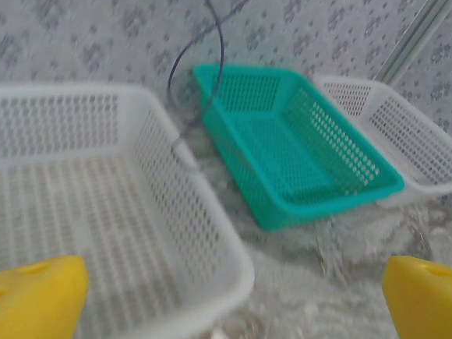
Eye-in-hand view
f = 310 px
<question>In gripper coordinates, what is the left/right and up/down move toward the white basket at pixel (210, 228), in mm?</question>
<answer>left by 25 mm and down by 144 mm</answer>
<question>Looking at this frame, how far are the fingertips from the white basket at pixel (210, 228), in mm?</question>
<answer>250 mm</answer>
